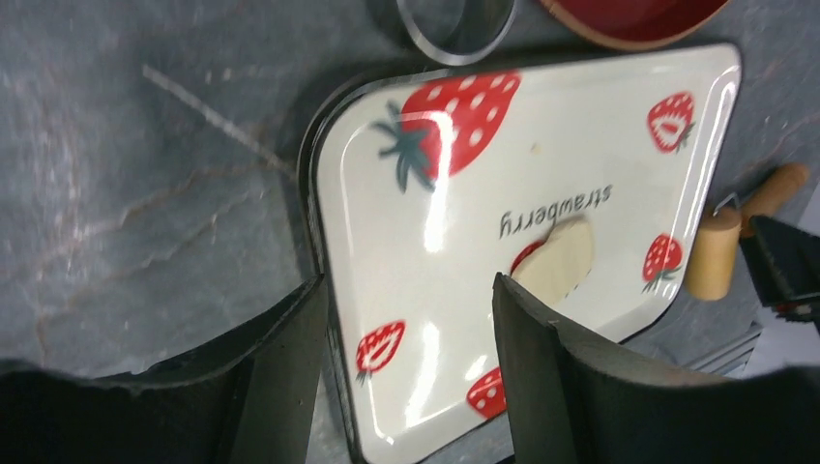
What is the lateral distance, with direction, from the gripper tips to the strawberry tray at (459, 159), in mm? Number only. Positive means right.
26
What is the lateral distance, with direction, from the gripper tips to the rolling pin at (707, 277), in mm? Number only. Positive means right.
290
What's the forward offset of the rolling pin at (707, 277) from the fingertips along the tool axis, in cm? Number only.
14.6
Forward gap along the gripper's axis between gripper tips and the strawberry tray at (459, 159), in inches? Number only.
3.9
